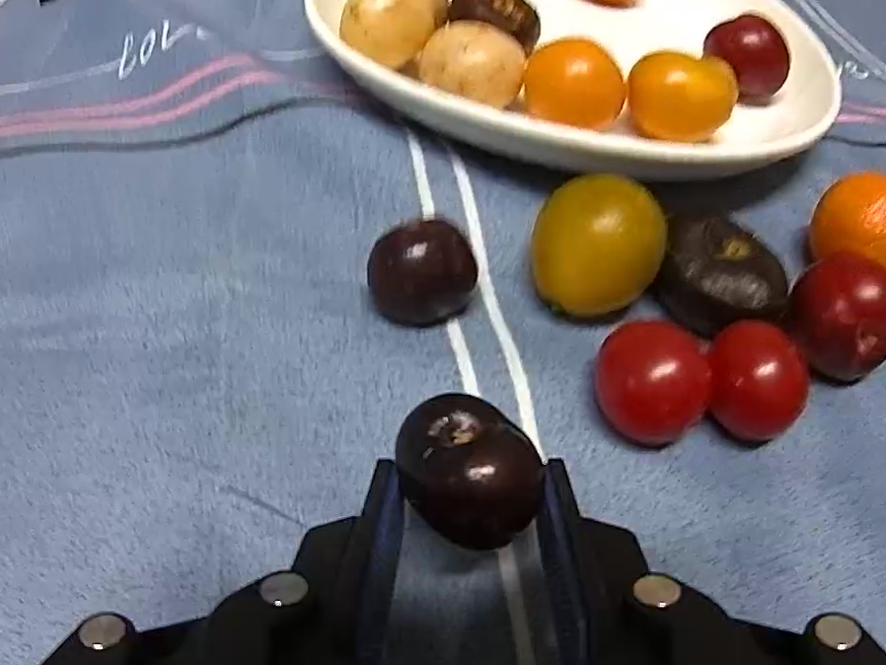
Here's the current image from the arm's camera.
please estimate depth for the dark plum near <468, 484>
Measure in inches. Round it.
4 in
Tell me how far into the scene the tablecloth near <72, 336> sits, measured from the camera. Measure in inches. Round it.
6 in
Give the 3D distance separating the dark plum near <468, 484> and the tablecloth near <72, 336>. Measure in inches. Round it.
5 in
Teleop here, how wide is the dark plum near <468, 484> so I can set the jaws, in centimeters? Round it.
3 cm
